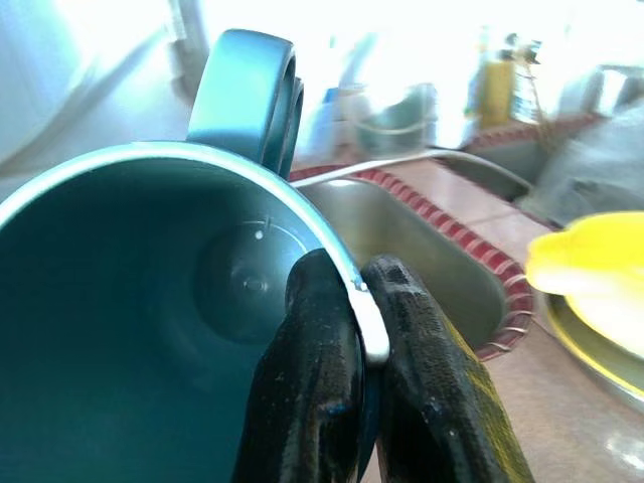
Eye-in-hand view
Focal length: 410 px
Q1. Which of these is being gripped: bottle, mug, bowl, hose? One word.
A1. Mug

Q2. Camera-wise, the teal mug near <151, 302> or the spot at <629, 252>, which is closer?
A2. teal mug near <151, 302>

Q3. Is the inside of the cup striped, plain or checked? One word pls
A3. Plain

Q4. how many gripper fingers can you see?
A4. Two fingers

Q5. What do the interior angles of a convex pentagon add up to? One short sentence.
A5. They add up to 540 degrees.

